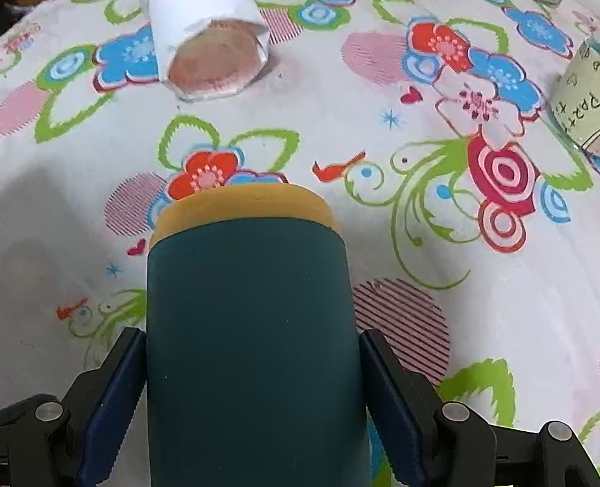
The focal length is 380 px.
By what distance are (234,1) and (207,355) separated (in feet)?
0.581

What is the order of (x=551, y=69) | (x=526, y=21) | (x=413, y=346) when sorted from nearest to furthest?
1. (x=413, y=346)
2. (x=551, y=69)
3. (x=526, y=21)

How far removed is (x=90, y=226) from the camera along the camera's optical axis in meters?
0.174

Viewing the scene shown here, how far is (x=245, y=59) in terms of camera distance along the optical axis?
203 mm

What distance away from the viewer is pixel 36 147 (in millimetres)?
199

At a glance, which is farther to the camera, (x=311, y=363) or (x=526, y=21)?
(x=526, y=21)

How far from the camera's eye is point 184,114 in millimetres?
209

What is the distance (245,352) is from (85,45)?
0.984 feet

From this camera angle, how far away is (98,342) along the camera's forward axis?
147mm

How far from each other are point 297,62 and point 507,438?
234 millimetres

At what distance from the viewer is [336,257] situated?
0.113 m

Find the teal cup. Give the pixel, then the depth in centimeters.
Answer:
(255,373), 8.8 centimeters

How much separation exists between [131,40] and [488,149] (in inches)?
10.60

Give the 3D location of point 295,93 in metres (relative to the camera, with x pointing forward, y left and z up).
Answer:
(0.218, 0.001, 0.091)

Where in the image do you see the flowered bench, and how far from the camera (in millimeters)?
[534, 311], 160 millimeters

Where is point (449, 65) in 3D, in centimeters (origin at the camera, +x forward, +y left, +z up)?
(24.0, -11.2, 12.7)

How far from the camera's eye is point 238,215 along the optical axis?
4.09 inches

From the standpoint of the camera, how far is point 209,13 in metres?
0.164

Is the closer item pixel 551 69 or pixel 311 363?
pixel 311 363
